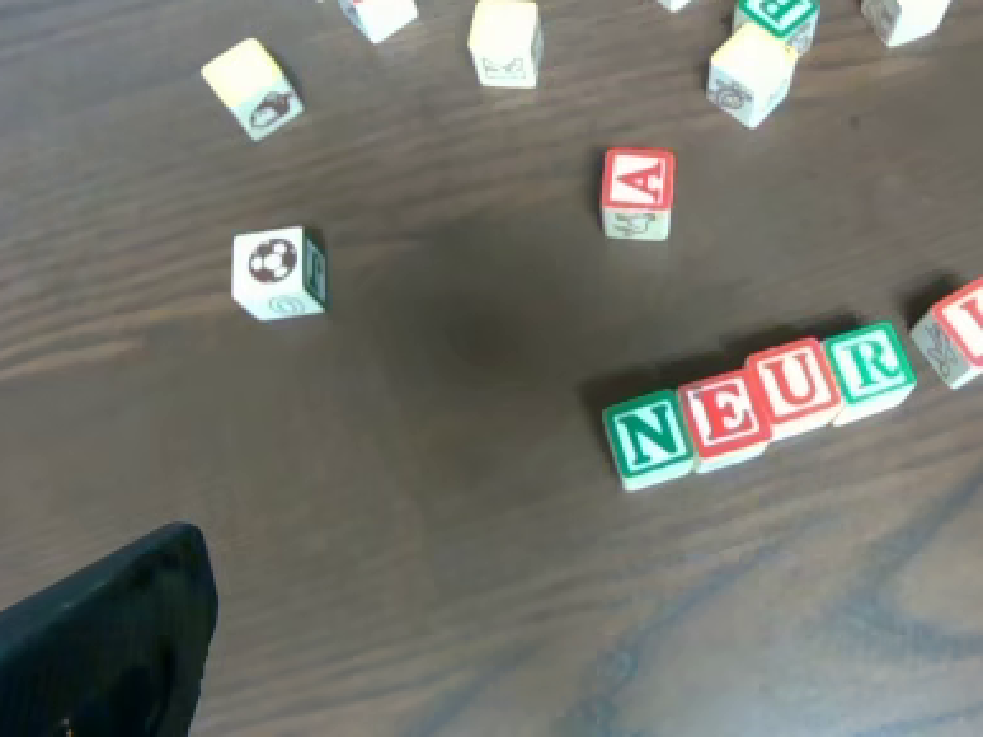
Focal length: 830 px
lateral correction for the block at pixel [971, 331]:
right
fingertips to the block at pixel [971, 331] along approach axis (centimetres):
21.2
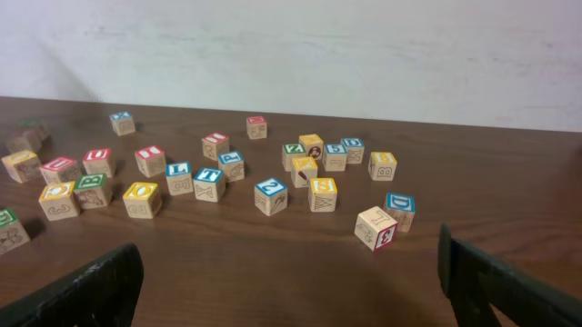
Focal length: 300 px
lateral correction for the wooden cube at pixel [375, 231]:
right
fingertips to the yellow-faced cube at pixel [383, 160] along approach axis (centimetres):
30.1
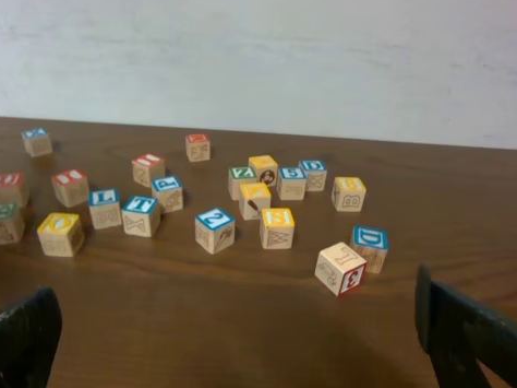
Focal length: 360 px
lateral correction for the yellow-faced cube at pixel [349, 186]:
right
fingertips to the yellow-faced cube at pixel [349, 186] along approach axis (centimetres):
30.3
